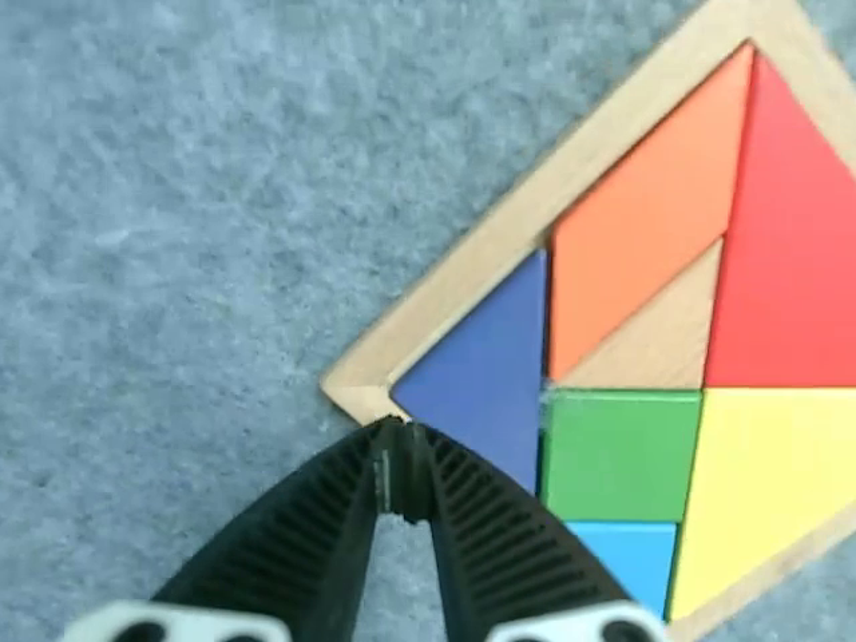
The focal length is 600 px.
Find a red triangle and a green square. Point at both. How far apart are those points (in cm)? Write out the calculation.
Red triangle: at (783, 331), depth ≈ 13.0 cm
Green square: at (619, 447), depth ≈ 14.0 cm
Gap across the image ≈ 4.2 cm
Depth gap = 14.0 - 13.0 = 1.0 cm
Total distance = sqrt(gap across the image^2 + depth gap^2) = sqrt(4.2^2 + 1.0^2) = 4.3 cm
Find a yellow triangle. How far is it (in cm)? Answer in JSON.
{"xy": [773, 474], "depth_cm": 14.3}
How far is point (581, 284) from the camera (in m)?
0.130
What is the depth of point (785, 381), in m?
0.135
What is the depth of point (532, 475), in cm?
14.6
